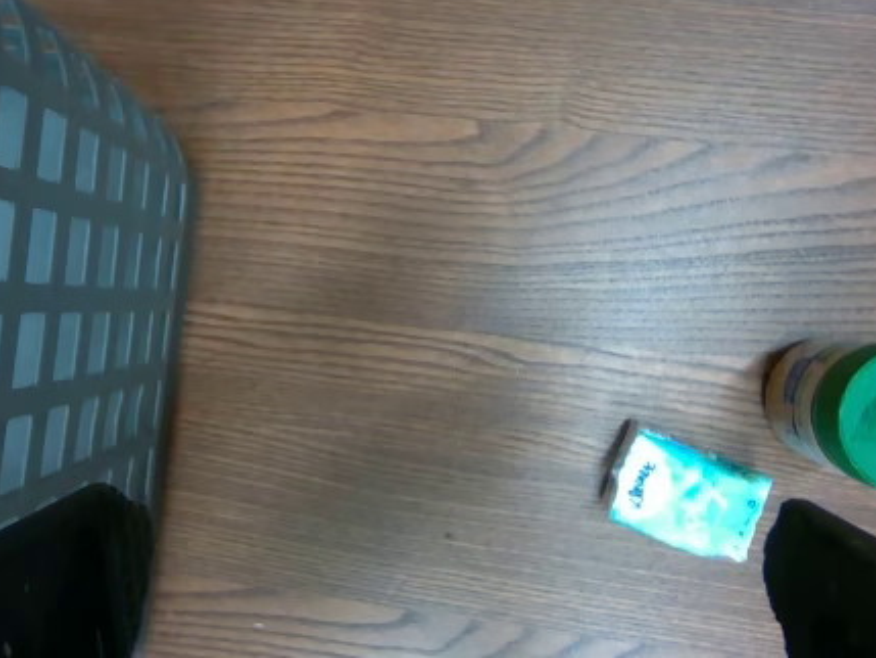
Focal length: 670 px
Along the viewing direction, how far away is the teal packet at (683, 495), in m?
It's 0.343 meters away.
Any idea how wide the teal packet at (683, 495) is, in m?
Looks like 0.050 meters.
